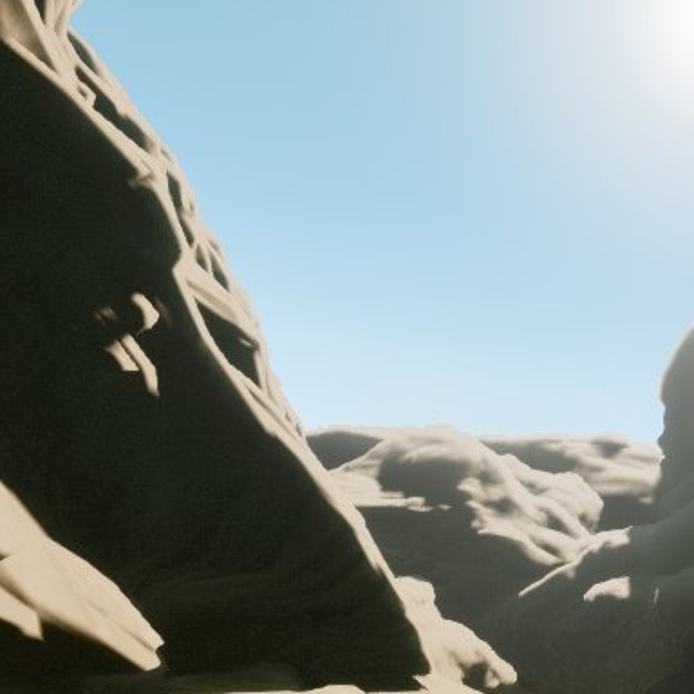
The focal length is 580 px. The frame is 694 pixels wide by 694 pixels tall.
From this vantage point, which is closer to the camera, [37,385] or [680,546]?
[37,385]

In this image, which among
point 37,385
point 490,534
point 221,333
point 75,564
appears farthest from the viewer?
point 490,534

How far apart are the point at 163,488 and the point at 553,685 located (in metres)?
56.6

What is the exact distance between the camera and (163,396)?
1196cm

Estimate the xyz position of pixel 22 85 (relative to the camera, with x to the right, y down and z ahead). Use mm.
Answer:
(-4758, -3798, 10205)

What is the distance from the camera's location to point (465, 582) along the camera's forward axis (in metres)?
66.8

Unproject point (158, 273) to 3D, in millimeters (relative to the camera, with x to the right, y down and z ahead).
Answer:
(-3480, -1266, 11981)

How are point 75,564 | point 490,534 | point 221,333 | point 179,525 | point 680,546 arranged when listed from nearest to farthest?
1. point 75,564
2. point 179,525
3. point 221,333
4. point 680,546
5. point 490,534

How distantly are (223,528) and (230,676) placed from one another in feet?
14.6

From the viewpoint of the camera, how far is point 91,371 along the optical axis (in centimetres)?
1071

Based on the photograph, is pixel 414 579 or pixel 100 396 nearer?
pixel 100 396

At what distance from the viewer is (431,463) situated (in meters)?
64.8

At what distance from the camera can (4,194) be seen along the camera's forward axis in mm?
9535

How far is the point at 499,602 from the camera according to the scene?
61.9 metres

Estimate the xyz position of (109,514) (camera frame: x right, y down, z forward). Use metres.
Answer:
(-4.34, 3.21, 11.21)

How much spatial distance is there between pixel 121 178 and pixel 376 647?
1309 centimetres

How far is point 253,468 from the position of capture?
43.4ft

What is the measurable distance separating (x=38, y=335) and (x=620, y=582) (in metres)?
54.4

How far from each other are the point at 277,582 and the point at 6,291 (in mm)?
8855

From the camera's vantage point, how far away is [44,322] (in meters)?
10.2

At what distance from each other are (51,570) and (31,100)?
23.1 ft

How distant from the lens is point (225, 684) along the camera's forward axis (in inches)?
533

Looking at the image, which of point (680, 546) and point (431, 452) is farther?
point (431, 452)
